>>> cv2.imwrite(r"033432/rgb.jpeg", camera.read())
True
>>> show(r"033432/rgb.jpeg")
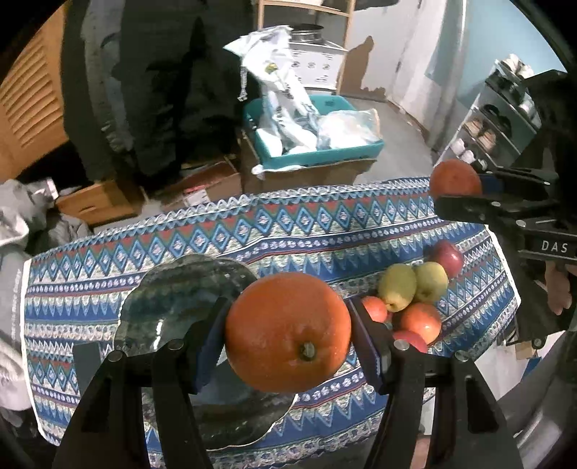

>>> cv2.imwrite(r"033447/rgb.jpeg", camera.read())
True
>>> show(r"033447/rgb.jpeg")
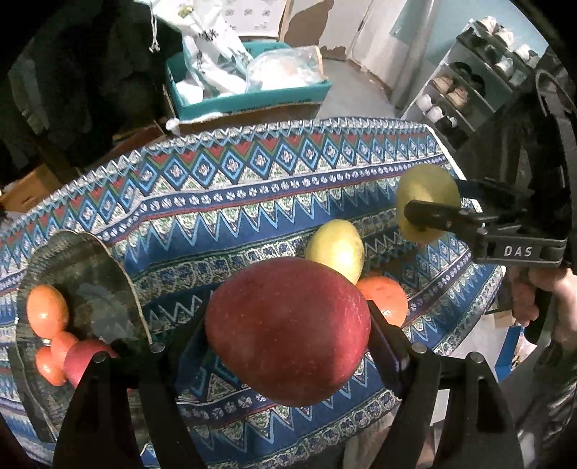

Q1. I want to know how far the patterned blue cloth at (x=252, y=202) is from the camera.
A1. Around 9.9 in

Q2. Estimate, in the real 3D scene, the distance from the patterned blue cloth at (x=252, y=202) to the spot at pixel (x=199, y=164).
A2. Around 3.2 in

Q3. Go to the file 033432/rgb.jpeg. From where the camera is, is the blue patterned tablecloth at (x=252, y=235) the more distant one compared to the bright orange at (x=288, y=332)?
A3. Yep

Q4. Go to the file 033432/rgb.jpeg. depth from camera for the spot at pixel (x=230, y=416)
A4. Around 8.3 in

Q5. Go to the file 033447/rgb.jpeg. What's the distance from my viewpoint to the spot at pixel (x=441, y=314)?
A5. Around 9.5 in

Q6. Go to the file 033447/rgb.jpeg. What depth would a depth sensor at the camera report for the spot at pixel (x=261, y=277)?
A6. Around 3.4 in

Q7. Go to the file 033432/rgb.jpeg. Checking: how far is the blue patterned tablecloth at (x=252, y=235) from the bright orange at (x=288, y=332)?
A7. Around 9.9 in

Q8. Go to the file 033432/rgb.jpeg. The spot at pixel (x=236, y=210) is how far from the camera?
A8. Around 13.6 in

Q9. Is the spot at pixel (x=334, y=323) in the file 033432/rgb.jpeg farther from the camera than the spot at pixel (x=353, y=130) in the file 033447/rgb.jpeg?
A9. Nope

